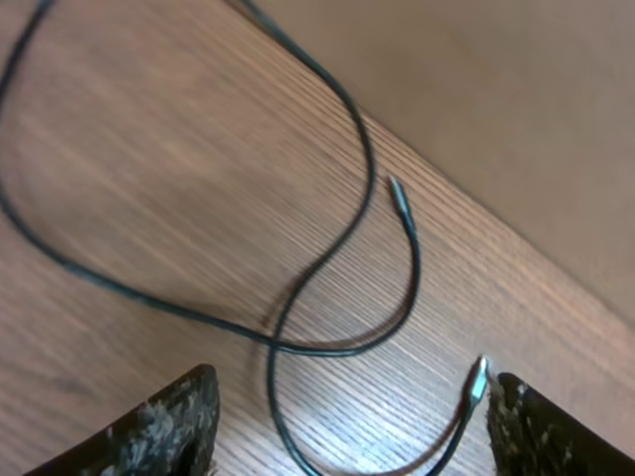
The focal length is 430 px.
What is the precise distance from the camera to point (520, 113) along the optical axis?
0.24 meters

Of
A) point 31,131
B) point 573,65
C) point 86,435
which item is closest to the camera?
point 573,65

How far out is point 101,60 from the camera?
312 millimetres

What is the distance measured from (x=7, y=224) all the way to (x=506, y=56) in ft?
0.99

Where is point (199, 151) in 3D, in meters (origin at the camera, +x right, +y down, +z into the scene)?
(-0.080, -0.059, 0.304)

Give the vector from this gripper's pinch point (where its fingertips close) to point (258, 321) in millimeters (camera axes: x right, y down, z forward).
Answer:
(-45, 19, 182)

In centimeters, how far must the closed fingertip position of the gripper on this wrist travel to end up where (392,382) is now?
19.8

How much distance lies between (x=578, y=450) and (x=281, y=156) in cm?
27.8

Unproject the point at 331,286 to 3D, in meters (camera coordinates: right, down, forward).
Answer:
(0.010, 0.032, 0.291)

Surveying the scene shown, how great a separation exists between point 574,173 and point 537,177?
25 millimetres

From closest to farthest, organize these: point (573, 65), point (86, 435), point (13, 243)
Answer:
point (573, 65)
point (86, 435)
point (13, 243)

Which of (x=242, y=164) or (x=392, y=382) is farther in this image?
(x=242, y=164)

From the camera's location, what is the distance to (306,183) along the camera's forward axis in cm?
31.0

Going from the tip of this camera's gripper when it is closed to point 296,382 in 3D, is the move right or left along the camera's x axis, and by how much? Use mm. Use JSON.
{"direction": "left", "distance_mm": 21}

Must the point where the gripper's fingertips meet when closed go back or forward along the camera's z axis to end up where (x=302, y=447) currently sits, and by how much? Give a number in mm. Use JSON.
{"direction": "forward", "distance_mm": 164}

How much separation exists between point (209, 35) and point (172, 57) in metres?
0.03

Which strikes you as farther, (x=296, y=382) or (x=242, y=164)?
(x=242, y=164)

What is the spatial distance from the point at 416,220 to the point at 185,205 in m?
0.16

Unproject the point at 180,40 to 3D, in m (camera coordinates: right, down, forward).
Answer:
(-0.100, -0.146, 0.328)

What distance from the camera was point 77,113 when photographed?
298 millimetres

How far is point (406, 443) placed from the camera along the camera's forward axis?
0.880ft

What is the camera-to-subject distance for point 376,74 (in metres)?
0.30

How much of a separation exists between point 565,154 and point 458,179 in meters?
0.09

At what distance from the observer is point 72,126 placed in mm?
295

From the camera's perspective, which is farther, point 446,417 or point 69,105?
point 69,105

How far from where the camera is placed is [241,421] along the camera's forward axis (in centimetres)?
25.8

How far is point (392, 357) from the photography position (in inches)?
11.15
